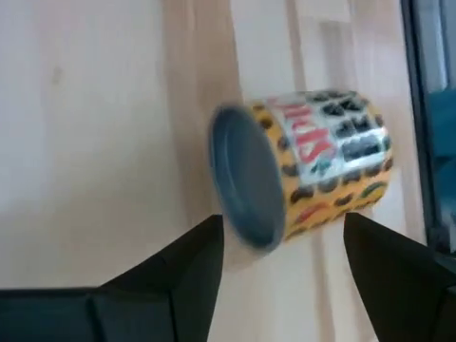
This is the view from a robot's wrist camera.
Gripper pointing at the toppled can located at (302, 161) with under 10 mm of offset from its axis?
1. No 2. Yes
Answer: 1
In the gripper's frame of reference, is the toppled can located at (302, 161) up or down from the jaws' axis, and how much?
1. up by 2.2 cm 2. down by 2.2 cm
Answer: 1
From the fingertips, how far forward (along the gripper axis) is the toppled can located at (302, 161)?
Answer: 0.9 cm
